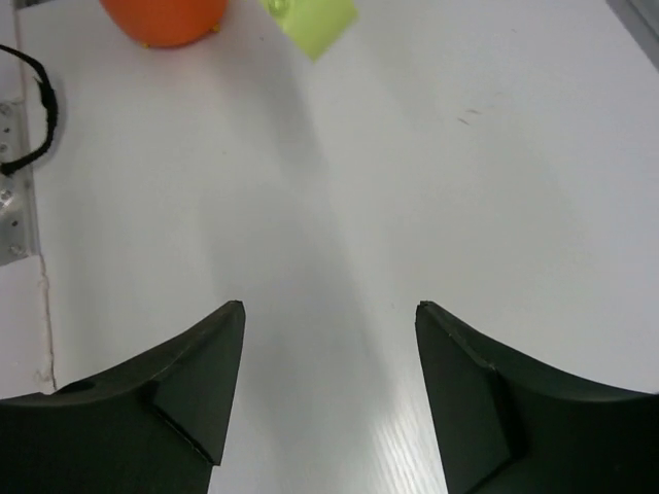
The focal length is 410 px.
- the orange bowl seen at x=157, y=23 forward distance from tips along the approach axis: 39.8 centimetres.
- the orange bowl seen at x=157, y=23 left or right of hand: Left.
